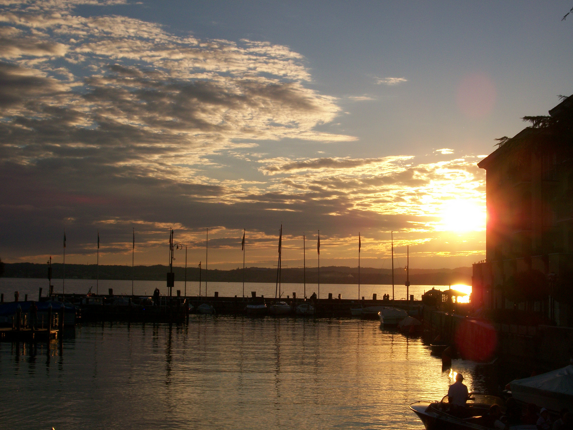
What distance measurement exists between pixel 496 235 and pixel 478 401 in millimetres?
36555

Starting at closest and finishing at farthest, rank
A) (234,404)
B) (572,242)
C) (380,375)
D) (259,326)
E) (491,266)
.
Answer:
(234,404) < (380,375) < (572,242) < (491,266) < (259,326)

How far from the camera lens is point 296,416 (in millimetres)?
22766

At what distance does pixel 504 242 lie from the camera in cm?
5403

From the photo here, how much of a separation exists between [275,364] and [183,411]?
1375 cm

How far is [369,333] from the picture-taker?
6444 centimetres

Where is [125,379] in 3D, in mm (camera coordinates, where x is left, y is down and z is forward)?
(8938, 9115, 30062)

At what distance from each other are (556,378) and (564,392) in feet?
2.55

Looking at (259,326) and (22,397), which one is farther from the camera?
(259,326)

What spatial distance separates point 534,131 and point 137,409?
2549cm

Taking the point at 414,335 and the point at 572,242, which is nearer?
the point at 572,242

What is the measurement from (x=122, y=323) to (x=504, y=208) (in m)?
49.6

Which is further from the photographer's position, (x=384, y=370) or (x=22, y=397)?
(x=384, y=370)

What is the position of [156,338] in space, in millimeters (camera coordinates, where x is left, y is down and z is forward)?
(12614, 11996, 52562)

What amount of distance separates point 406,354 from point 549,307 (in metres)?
12.0

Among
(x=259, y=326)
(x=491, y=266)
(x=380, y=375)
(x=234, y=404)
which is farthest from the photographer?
(x=259, y=326)

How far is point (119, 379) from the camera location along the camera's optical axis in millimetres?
29875

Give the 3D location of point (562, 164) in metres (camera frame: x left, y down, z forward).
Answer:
(-21.57, -3.93, 42.31)

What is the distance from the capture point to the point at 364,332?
65688 millimetres

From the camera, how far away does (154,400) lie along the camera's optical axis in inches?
987

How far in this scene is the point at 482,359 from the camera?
130ft

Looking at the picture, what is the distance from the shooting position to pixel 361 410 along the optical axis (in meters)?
24.0

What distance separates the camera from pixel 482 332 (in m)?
40.8
